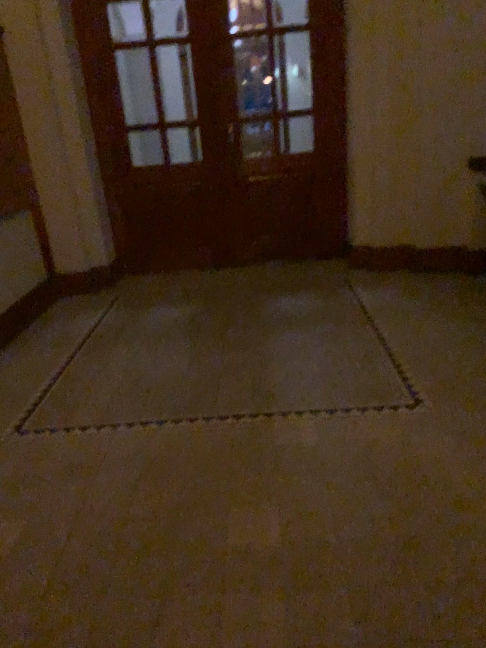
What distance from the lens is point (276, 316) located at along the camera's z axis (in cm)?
408

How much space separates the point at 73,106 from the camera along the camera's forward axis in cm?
471

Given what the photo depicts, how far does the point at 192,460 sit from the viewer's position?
2434 mm

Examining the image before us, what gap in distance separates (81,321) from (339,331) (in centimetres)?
210

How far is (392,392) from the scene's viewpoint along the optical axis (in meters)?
2.85

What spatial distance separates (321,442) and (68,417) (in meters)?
1.37

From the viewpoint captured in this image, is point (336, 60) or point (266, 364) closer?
point (266, 364)

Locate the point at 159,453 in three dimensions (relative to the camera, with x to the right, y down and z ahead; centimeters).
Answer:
(-39, 64, 251)

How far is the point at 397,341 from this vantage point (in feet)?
11.3

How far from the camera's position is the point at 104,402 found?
302cm

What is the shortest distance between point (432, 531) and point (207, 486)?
90 centimetres

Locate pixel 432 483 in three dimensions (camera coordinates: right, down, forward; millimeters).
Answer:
(763, 665, 2141)

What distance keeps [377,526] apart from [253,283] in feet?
10.5

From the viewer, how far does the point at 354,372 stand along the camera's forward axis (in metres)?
3.10

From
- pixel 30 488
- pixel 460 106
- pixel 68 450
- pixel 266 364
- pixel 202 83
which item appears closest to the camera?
pixel 30 488

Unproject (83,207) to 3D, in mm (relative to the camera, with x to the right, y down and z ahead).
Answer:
(-1459, -1007, 4938)

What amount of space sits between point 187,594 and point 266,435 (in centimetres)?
95

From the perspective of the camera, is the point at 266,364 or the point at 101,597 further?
the point at 266,364

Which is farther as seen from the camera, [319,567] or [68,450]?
[68,450]

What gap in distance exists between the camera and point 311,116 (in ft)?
16.3

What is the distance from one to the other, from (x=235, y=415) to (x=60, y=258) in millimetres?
2848

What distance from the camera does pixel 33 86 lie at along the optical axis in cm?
447

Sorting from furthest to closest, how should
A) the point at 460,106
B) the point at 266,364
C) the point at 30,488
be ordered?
the point at 460,106, the point at 266,364, the point at 30,488
